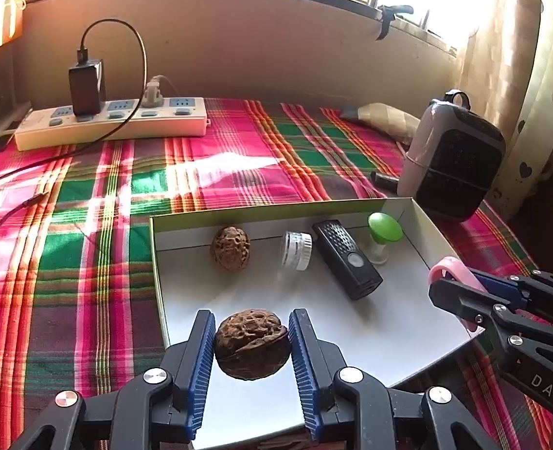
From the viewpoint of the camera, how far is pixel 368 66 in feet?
1.74

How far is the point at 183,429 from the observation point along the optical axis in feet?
0.19

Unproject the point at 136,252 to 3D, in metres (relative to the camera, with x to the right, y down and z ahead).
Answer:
(-0.102, 0.019, 0.202)

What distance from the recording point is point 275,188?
294 millimetres

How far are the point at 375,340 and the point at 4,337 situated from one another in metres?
0.26

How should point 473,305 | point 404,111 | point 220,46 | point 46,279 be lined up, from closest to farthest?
point 473,305 → point 46,279 → point 220,46 → point 404,111

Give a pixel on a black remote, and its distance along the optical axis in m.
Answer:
(346,265), 0.209 m

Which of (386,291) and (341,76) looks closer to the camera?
(386,291)

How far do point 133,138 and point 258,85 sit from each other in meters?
0.28

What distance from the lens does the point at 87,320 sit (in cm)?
15.7

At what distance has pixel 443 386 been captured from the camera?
174 mm

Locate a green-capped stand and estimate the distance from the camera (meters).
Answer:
(383, 234), 0.232 meters

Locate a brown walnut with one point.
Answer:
(252, 343)

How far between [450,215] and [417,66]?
16.87 inches

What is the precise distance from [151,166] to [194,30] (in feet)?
1.00

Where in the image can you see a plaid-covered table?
(66, 281)

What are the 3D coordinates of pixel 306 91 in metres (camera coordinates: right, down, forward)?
(0.063, -0.261, 0.546)

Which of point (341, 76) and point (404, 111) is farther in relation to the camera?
point (404, 111)

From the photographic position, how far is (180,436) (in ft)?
0.19

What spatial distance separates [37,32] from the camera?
303 millimetres

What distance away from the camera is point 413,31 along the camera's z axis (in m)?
0.49

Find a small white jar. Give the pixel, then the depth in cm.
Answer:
(295,250), 20.7 cm
